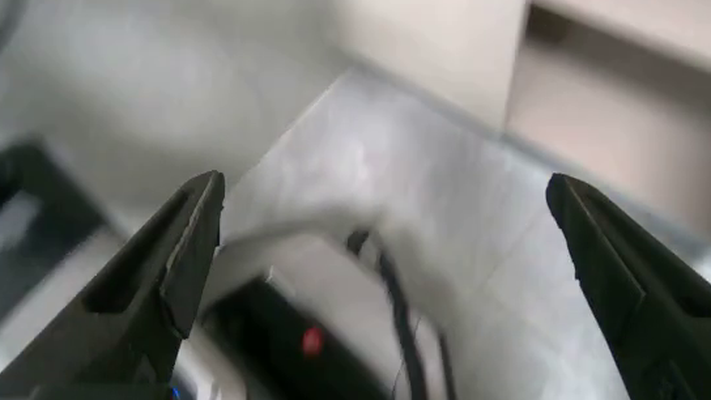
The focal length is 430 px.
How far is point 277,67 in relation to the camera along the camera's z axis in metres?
0.86

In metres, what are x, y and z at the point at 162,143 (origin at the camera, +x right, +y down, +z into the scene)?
(-0.344, -0.102, 0.768)

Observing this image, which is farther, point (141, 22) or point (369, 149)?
point (369, 149)

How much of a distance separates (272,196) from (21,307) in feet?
1.88

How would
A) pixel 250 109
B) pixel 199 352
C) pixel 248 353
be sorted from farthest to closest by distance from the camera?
pixel 250 109 > pixel 248 353 > pixel 199 352

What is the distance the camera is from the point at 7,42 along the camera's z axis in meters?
0.53

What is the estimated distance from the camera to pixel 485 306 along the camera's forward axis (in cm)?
76.6

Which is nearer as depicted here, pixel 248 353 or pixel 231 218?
pixel 248 353

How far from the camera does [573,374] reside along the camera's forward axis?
69.4cm

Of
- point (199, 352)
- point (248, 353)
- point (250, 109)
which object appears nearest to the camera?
point (199, 352)

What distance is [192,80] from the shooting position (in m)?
0.74

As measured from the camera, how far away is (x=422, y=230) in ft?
2.78

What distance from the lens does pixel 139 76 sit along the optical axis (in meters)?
0.67

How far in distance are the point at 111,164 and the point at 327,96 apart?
0.48 m

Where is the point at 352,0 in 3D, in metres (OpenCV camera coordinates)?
(-0.005, -0.333, 0.714)

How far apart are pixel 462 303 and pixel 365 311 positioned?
0.888 ft

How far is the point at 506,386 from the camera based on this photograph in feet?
2.34

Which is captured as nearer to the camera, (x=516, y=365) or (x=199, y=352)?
(x=199, y=352)

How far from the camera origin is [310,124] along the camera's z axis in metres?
1.00

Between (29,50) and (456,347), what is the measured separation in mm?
775

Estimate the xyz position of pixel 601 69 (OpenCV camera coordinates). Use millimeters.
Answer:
(442, -234, 763)

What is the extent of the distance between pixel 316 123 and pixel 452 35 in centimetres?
47.1

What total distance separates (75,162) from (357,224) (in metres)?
0.51
